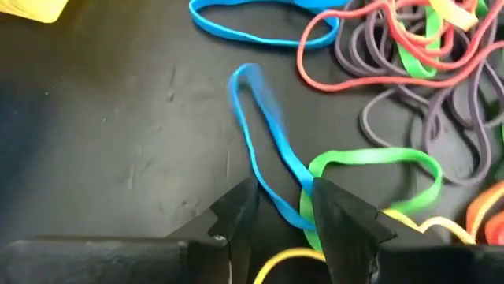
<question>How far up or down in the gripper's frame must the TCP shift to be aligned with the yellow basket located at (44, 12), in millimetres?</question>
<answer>It's 72 millimetres up.</answer>
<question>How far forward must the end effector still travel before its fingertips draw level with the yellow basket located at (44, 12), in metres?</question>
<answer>It's 0.030 metres.</answer>
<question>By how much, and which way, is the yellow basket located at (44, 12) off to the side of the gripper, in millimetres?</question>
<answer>It comes to 104 millimetres to the left.</answer>
